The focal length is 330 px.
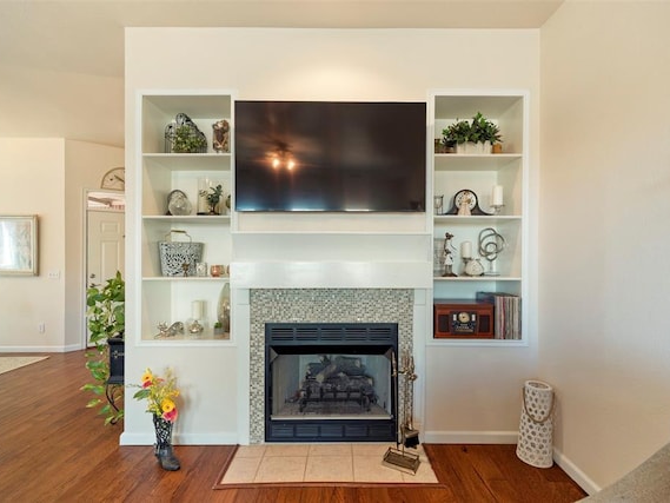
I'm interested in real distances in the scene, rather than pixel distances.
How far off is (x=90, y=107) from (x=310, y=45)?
263 cm

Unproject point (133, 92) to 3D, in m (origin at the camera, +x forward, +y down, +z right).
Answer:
(2.22, -1.05, -1.33)

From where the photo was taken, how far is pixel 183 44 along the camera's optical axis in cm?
222

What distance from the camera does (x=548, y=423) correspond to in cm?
197

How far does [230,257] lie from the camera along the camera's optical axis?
2.46 meters

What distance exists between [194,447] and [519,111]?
3112 millimetres

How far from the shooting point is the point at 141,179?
222cm

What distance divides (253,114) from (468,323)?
1.95 meters

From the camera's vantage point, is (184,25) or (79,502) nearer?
(79,502)

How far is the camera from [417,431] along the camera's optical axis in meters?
2.10

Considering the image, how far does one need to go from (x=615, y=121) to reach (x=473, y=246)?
1.11 m

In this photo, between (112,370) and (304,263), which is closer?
(304,263)

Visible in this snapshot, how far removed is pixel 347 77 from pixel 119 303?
2.45m

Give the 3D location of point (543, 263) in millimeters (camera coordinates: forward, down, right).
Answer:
(2154, 77, 1366)

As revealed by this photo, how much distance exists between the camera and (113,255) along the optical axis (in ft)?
15.7

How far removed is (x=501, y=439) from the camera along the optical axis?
2191 mm

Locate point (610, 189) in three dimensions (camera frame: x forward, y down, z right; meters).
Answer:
(1.61, -0.31, 1.36)

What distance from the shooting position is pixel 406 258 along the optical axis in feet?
7.40

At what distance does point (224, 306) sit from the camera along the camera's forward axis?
2433 mm

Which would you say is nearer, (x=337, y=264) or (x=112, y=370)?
(x=337, y=264)

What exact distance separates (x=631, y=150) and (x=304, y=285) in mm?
1802
